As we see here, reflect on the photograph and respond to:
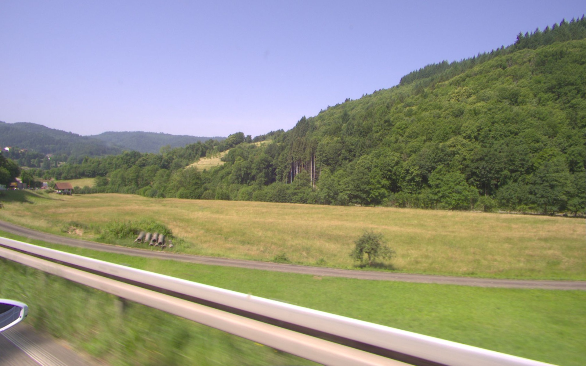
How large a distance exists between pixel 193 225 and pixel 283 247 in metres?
27.4

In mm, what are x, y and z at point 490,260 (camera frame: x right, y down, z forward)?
(26792, 9348, 40767)

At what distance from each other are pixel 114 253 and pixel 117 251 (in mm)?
1226

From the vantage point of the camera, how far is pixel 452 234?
5807cm

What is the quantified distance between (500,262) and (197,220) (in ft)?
198

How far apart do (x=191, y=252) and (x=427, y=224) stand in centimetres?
5682

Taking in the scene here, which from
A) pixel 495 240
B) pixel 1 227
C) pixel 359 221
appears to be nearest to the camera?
pixel 1 227

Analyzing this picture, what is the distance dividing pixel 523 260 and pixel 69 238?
6149cm

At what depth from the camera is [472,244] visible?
4844 cm

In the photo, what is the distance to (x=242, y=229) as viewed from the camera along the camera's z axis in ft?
202

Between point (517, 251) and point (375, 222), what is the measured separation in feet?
111

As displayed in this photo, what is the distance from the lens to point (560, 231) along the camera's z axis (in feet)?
200

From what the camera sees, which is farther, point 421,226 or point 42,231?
point 421,226

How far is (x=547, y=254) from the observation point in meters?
42.4

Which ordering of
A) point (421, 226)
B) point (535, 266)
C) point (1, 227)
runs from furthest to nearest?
point (421, 226) > point (1, 227) > point (535, 266)

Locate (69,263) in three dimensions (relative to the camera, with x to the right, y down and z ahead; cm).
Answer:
(-2034, 658, 2718)

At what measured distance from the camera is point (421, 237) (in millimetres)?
52138

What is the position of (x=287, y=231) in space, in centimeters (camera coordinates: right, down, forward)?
(-121, 800, 5806)

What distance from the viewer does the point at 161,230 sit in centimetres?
4472

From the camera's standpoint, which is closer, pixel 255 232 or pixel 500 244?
pixel 500 244

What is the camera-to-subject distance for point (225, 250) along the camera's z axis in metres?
44.5

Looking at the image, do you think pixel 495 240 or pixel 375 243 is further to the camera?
pixel 495 240

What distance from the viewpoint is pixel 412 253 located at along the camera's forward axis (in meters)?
44.1
